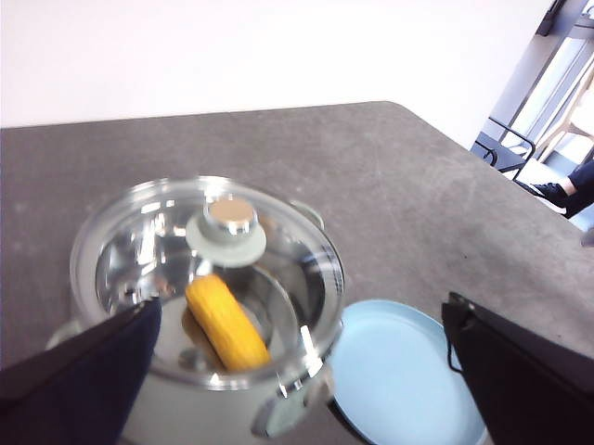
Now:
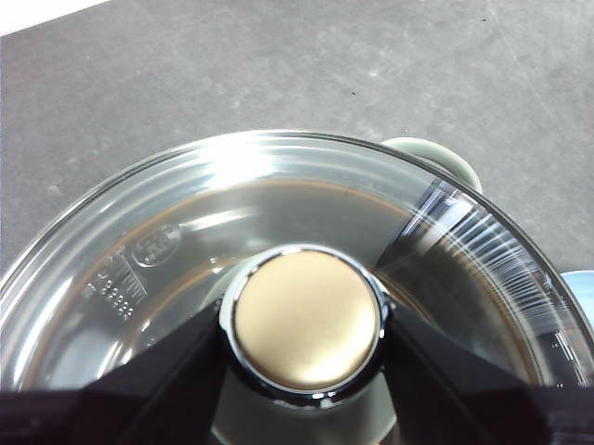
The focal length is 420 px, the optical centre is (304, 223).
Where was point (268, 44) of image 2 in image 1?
[238, 161]
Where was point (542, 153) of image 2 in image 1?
[388, 248]
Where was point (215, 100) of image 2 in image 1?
hidden
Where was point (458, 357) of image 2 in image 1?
on the gripper
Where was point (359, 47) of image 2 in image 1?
[293, 174]
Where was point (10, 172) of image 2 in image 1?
[63, 195]
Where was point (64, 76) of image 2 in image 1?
[107, 152]
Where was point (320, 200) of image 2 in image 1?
hidden
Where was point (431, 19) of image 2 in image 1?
[340, 168]
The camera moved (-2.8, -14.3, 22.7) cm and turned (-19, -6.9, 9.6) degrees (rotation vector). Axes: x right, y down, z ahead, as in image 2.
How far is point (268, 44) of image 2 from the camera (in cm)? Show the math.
In image 1: (238, 161)
Lens distortion: small
Corrected for the turn = (238, 161) rotated by (19, 6.9, -9.6) degrees = (262, 17)
Disparity in y = 17 - 44 = -27 px
Pixels from centre = 17 - 223 = -206 px
Depth = (focal length * move down - pixels from centre * move ahead) / disparity = (420 * (-14.3) - (-206) * 22.7) / (-27) = (-6006 - (-4676.2)) / (-27) = -1329.8 / (-27) = 49.3 cm
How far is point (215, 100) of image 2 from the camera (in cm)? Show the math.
In image 1: hidden, so can't triangulate
Depth ~ 43.0 cm
